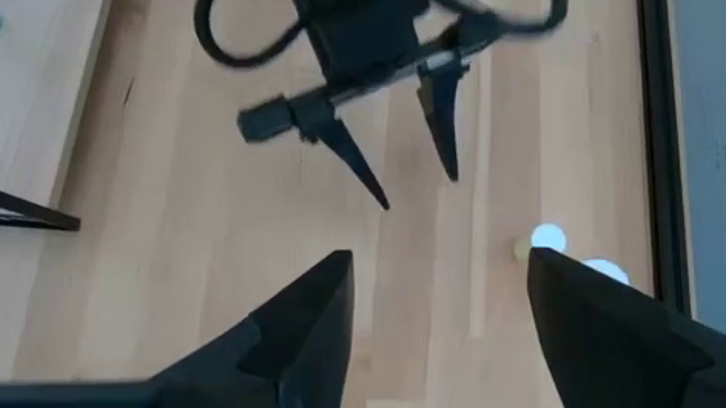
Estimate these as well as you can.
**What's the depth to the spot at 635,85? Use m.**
0.461 m

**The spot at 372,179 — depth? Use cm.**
34.0 cm

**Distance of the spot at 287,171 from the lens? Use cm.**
45.0 cm

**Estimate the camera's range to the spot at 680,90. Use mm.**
443 mm

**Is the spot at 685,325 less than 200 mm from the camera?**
Yes

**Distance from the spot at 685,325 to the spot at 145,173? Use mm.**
452 mm

